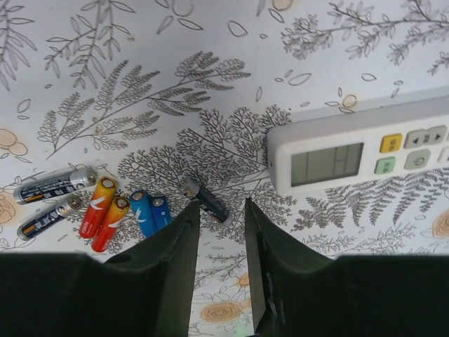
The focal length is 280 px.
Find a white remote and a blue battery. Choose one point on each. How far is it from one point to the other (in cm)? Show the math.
White remote: at (340, 150), depth ≈ 14.0 cm
Blue battery: at (159, 208), depth ≈ 16.1 cm
Offset in the image plane ≈ 10.2 cm
Depth offset = 16.1 - 14.0 = 2.1 cm
Straight-line distance = √(offset in the image plane² + depth offset²) = √(10.2² + 2.1²) = 10.4 cm
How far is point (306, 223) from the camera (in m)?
0.20
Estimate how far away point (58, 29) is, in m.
0.11
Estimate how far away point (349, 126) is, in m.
0.14
